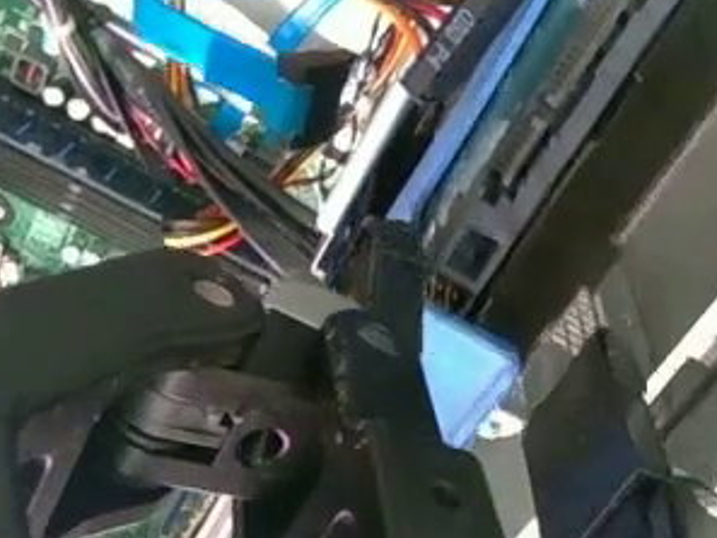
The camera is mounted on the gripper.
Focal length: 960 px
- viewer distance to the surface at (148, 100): 287 mm
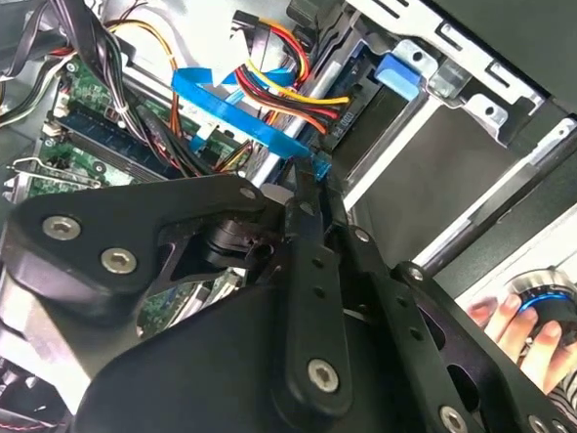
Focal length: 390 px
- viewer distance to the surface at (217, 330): 70 mm
